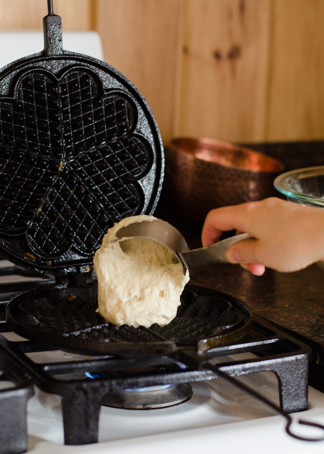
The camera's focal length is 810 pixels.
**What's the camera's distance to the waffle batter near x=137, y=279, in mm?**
702 mm

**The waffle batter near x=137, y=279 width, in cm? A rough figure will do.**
8 cm

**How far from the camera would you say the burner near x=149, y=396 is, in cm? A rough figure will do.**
68 cm

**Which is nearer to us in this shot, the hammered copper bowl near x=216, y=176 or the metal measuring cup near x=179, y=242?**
the metal measuring cup

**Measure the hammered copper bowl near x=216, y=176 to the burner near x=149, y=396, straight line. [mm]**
423 mm

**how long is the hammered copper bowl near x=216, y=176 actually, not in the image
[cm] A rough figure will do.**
15 cm

